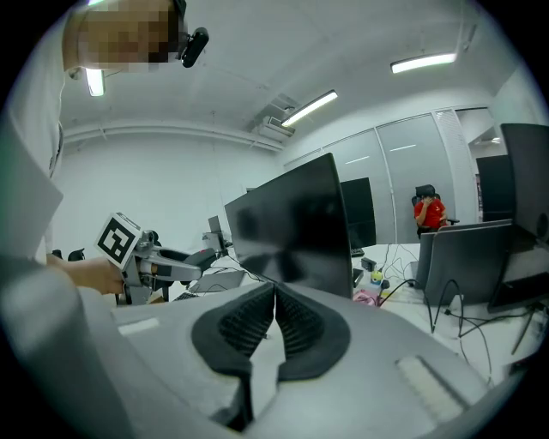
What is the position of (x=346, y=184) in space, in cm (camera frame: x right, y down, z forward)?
(38.3, -18.2, 61.8)

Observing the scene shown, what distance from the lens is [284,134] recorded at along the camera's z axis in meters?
3.190

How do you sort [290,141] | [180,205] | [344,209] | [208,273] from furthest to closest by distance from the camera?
[290,141]
[180,205]
[208,273]
[344,209]

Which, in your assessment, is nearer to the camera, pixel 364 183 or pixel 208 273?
pixel 364 183

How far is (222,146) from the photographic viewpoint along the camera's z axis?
2649mm

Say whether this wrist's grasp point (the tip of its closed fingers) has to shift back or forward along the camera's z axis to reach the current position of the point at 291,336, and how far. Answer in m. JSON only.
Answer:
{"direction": "back", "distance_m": 0.028}

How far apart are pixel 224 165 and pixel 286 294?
305.9 cm

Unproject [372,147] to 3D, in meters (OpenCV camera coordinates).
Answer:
(1.938, -1.408, 1.993)

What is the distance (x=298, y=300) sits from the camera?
3.01 inches

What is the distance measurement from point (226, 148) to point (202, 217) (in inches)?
66.64

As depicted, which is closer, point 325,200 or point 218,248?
point 325,200

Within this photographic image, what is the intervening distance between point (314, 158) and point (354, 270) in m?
3.063

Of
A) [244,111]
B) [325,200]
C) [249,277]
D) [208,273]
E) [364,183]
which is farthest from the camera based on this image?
[244,111]

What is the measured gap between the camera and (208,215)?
2.331 metres

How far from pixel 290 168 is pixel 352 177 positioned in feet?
5.560

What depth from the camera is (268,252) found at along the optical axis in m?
0.449

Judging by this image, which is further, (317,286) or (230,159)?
(230,159)

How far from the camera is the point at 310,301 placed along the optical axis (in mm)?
74

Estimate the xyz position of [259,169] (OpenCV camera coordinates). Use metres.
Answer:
(-0.399, -1.336, 3.315)

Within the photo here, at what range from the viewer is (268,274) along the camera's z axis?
486mm

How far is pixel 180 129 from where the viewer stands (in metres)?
1.720

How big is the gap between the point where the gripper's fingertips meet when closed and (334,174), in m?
0.215

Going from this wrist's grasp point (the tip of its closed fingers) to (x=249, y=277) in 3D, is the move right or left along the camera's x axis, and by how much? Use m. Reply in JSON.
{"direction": "left", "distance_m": 0.155}

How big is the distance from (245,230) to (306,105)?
258.3 cm

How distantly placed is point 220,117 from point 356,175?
326.9 centimetres

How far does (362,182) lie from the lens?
58.7 cm

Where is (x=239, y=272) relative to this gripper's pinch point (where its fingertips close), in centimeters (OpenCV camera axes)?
(-23.6, 31.9, 74.5)
